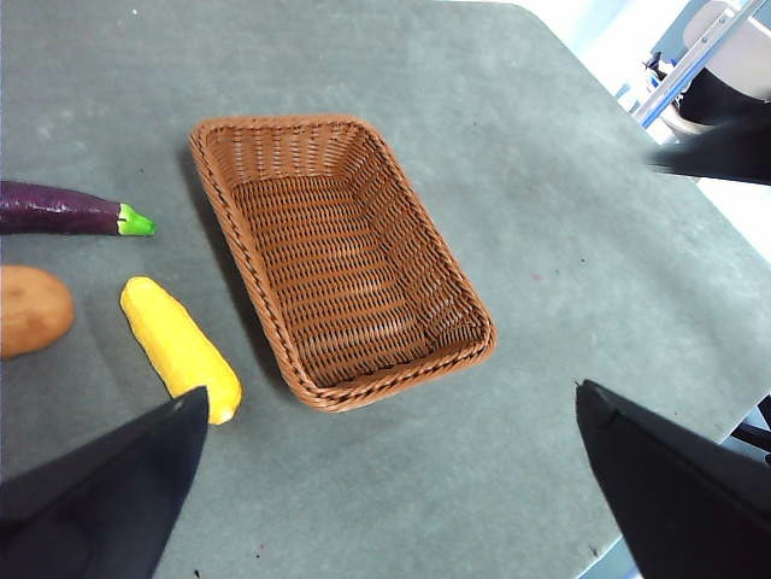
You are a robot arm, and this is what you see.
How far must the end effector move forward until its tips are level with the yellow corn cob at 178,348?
236 mm
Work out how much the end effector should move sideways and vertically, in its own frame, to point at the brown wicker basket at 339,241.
left by 56 mm, then down by 75 mm
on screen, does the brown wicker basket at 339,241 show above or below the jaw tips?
above
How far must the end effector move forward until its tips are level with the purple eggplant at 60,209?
313 mm
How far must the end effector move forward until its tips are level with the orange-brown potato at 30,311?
216 mm
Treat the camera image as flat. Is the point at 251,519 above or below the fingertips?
below
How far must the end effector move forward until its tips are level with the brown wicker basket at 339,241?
416 mm
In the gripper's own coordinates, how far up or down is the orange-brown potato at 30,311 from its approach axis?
down by 67 mm
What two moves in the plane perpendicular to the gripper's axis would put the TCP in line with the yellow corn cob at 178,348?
left by 153 mm, then down by 103 mm
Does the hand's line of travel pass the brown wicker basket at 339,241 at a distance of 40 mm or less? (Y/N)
N
